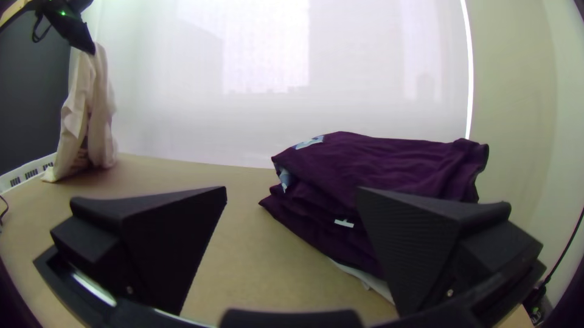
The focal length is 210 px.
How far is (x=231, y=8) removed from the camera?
0.618 metres

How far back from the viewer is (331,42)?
0.604 metres

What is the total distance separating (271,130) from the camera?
0.692 m

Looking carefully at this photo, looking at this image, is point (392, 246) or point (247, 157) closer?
point (392, 246)

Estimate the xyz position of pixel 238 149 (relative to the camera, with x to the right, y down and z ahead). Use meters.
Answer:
(-0.190, 0.037, 0.723)

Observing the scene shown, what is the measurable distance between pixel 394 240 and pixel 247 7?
0.763 meters

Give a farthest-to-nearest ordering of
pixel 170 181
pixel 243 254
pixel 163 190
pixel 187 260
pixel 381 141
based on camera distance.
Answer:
pixel 170 181
pixel 163 190
pixel 381 141
pixel 243 254
pixel 187 260

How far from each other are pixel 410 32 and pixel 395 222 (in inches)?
28.40

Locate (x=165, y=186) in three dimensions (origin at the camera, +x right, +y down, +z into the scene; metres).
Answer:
(-0.306, 0.115, 0.429)

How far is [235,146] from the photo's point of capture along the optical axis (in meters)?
0.722

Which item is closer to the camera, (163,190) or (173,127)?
(163,190)

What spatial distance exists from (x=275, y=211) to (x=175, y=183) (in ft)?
0.921

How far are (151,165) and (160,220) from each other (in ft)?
2.127

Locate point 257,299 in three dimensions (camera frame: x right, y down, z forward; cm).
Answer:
(-3.8, 17.3, 17.4)

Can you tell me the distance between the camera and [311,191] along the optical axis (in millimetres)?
257

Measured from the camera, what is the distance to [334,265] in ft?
0.751

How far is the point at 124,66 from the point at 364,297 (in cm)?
118.2

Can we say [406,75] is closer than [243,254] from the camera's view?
No

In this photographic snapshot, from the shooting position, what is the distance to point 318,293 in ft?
0.607

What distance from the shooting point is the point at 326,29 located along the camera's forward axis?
23.47 inches

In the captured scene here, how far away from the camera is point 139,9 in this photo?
0.657 meters

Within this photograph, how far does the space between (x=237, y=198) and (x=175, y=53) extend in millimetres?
637

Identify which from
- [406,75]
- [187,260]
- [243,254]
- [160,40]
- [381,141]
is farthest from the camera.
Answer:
[160,40]
